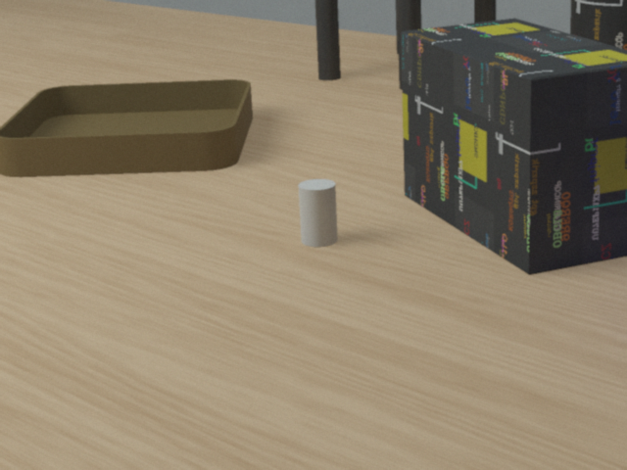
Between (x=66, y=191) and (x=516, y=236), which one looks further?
(x=66, y=191)

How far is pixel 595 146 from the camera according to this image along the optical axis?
524mm

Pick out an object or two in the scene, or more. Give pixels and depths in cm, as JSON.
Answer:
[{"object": "cap", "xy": [317, 212], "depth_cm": 57.2}]

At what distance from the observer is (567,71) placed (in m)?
0.51

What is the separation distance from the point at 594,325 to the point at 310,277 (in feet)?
0.41

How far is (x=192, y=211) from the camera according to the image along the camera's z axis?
0.64 m

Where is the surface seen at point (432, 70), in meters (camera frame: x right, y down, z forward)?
(0.056, -0.077, 0.588)

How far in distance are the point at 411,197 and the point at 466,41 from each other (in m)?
0.09

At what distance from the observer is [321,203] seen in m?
0.57

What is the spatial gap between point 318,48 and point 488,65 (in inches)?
15.04

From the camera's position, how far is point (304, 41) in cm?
105.8

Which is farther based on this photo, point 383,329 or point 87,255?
point 87,255

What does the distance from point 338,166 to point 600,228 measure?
199 millimetres

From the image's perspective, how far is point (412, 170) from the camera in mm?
628

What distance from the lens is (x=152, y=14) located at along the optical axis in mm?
1231

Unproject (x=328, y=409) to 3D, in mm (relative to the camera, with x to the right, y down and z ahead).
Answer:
(5, 59, 426)

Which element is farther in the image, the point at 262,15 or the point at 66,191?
the point at 262,15

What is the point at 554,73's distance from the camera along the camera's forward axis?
51.0 cm
